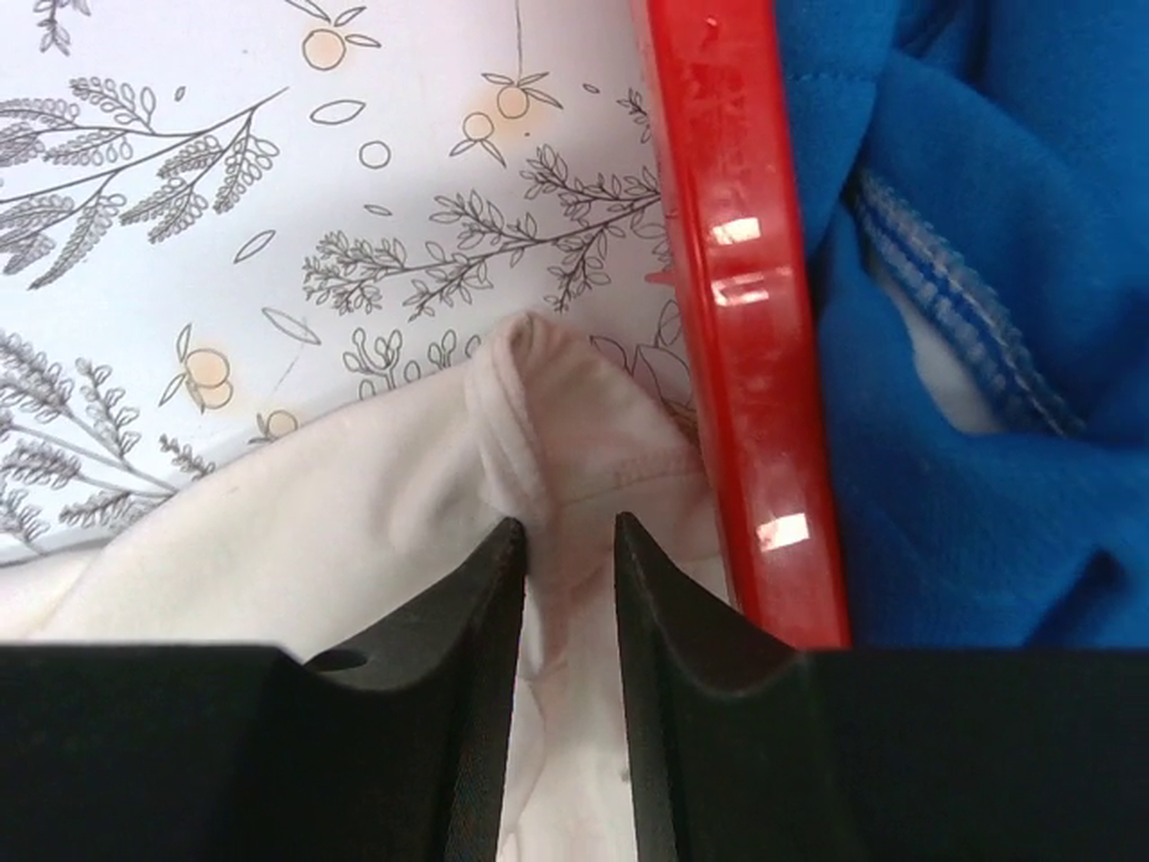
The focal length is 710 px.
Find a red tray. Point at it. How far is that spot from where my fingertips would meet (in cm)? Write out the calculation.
Where the fingertips would meet: at (568, 529), depth ≈ 14.9 cm
Red tray: at (708, 49), depth ≈ 7.7 cm
Forward = object depth - fingertip depth = 7.7 - 14.9 = -7.2 cm
Right of the fingertips ≈ 1.6 cm
Down from the fingertips ≈ -6.2 cm
Straight-line distance = sqrt(forward^2 + right^2 + down^2) = sqrt((-7.2)^2 + 1.6^2 + (-6.2)^2) = 9.6 cm
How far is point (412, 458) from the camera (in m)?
0.16
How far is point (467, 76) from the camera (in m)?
0.15
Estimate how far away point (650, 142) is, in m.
0.15
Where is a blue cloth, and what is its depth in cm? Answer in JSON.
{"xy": [972, 135], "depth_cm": 8.1}
